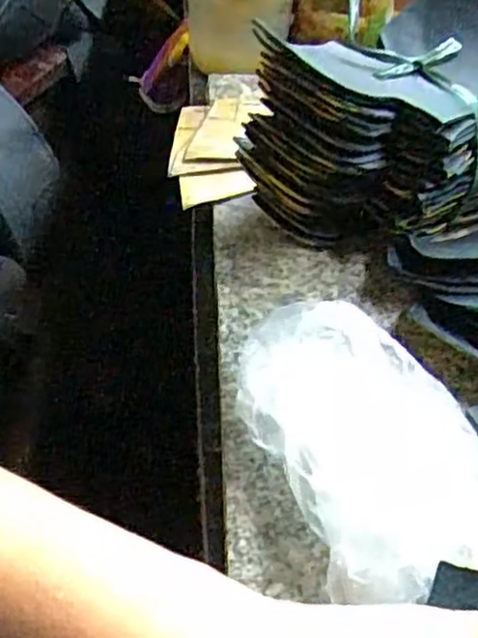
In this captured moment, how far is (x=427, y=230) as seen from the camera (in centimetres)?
37.3

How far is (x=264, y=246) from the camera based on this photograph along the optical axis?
0.384 metres

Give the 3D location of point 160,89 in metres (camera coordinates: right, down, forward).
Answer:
(-0.069, -0.202, 0.617)

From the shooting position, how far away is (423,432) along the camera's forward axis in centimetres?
27.1

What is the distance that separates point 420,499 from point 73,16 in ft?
2.548

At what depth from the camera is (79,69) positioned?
0.864m

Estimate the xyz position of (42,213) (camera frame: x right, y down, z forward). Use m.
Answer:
(-0.186, -0.100, 0.669)

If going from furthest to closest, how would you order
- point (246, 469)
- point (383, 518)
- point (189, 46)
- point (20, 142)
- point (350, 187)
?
1. point (20, 142)
2. point (189, 46)
3. point (350, 187)
4. point (246, 469)
5. point (383, 518)

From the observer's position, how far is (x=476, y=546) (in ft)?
0.831

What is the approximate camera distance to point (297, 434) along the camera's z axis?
28.8 cm

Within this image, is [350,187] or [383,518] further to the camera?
[350,187]

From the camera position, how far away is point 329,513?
0.890 ft

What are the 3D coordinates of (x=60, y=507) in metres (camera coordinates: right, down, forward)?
(-0.066, 0.070, 0.263)

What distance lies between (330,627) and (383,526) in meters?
0.053

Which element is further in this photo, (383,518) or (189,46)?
(189,46)

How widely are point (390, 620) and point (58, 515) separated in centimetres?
12.3

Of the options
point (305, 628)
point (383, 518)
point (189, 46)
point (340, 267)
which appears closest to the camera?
point (305, 628)

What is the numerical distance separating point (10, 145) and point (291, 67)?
1.420 feet

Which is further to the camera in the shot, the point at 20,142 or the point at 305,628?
the point at 20,142

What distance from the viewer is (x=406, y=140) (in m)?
0.332

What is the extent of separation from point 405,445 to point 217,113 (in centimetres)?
27.0

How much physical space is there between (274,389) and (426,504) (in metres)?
0.076

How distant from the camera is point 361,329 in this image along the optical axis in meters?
0.274
